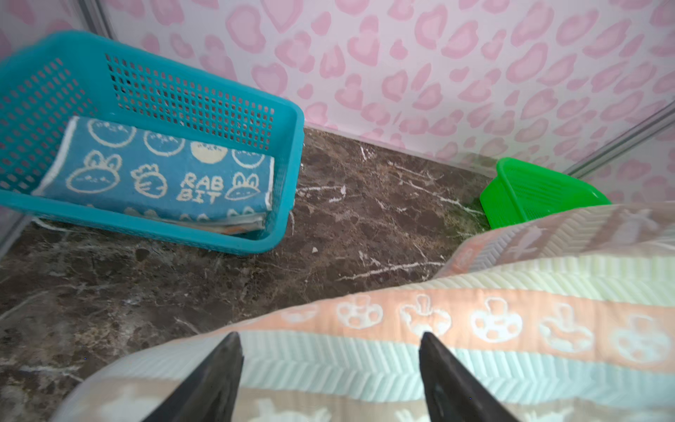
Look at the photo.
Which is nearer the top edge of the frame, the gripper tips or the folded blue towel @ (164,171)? the folded blue towel @ (164,171)
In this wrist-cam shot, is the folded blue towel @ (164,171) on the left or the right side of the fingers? left
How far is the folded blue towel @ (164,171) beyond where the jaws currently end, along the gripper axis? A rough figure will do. 0.26 m
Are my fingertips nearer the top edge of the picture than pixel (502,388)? yes
